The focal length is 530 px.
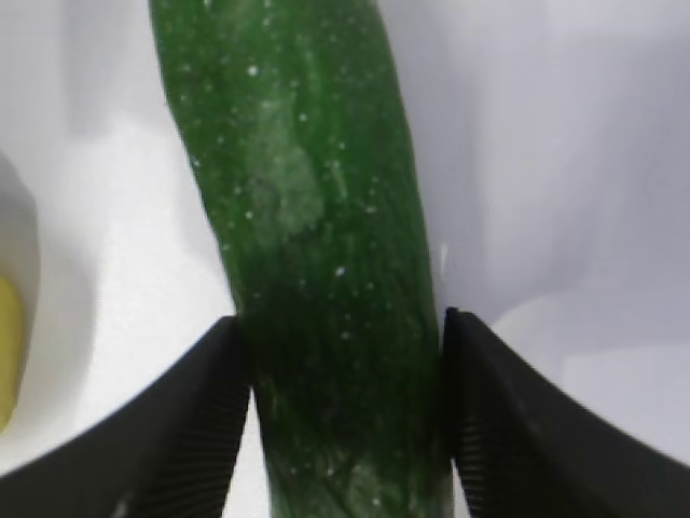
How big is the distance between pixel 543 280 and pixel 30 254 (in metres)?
0.13

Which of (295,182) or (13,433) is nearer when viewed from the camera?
(295,182)

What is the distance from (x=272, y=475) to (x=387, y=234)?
0.172 feet

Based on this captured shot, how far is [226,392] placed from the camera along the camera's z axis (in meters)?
0.10

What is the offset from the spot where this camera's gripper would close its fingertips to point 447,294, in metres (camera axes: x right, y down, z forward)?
(0.026, -0.012, 0.010)

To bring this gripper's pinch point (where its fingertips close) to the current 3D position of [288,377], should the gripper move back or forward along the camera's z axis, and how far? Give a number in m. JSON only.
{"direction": "back", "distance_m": 0.025}

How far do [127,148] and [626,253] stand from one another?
0.12 metres

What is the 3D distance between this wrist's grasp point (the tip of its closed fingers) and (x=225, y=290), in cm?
3.5

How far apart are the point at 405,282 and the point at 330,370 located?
0.068 ft

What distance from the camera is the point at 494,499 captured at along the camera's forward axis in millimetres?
87

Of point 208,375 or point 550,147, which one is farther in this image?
point 550,147

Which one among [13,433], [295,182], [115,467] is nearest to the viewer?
[115,467]

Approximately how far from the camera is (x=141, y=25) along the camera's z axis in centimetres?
12.2

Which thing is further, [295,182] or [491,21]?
[491,21]

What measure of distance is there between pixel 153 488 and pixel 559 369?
0.10 metres

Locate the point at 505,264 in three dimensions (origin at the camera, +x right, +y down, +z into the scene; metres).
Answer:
(0.038, 0.006, 0.128)

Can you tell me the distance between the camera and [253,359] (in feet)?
0.34

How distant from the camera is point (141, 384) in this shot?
5.56 inches

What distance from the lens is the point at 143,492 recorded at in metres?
0.06

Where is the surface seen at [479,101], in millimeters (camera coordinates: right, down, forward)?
(30, -31, 120)

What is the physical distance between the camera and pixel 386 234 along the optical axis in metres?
0.09

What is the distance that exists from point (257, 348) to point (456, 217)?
5.7 centimetres

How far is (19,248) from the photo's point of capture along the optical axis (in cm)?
13.6

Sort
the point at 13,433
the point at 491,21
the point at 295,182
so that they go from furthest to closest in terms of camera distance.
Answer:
the point at 13,433 → the point at 491,21 → the point at 295,182

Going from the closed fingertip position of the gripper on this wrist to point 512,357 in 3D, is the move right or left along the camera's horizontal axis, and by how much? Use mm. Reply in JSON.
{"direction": "right", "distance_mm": 31}

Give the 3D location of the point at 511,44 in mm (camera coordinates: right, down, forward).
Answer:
(36, -43, 117)

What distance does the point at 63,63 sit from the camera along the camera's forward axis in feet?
0.41
